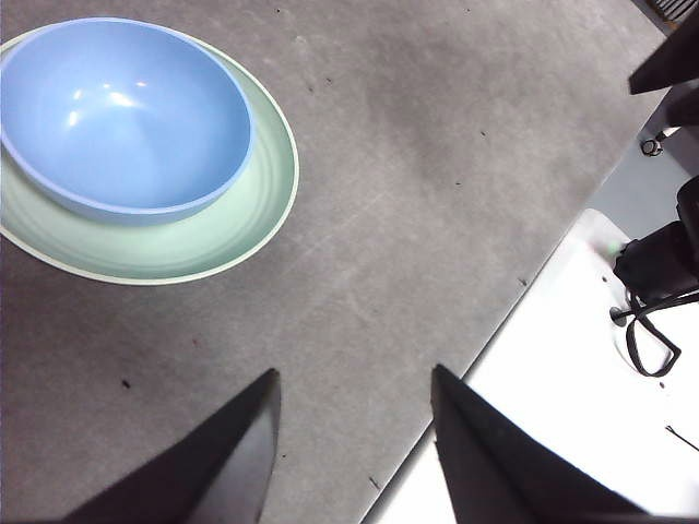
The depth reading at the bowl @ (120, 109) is 335mm.
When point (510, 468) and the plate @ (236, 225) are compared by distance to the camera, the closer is point (510, 468).
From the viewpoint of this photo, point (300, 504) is 287mm away.
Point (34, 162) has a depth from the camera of 289mm.
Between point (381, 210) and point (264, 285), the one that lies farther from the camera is point (381, 210).
